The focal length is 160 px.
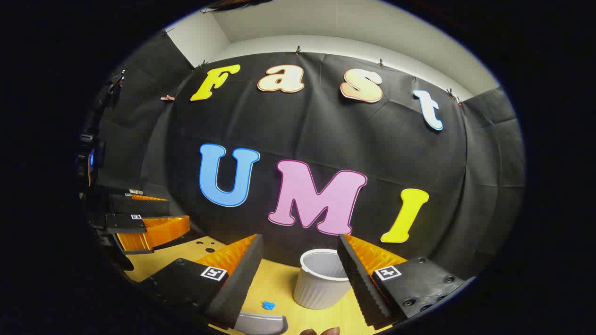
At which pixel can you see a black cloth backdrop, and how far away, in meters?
(326, 134), 0.592 meters

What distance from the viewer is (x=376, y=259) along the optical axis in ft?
0.258

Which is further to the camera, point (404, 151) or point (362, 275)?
point (404, 151)

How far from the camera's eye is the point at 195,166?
0.664m

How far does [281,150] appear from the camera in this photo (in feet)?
2.011

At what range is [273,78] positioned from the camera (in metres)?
0.668

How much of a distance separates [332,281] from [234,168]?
0.622 m

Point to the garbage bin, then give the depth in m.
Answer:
[321, 280], 0.290 m

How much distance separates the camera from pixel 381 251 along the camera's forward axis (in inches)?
3.50

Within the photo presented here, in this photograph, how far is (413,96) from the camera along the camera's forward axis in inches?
24.00

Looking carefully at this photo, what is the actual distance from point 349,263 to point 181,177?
93.5 cm

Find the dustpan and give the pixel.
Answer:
(260, 322)

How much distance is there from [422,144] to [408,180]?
0.229m

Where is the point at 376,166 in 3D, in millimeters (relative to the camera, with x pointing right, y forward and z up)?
(316, 550, 7)

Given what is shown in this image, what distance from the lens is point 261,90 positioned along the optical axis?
657 mm

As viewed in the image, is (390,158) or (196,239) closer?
(390,158)

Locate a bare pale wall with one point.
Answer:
(354, 44)

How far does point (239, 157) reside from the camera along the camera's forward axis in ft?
2.066

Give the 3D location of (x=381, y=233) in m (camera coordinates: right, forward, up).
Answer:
(0.365, 0.523, -0.325)

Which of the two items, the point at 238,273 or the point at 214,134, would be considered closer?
the point at 238,273

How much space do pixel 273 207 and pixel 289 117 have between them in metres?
0.441
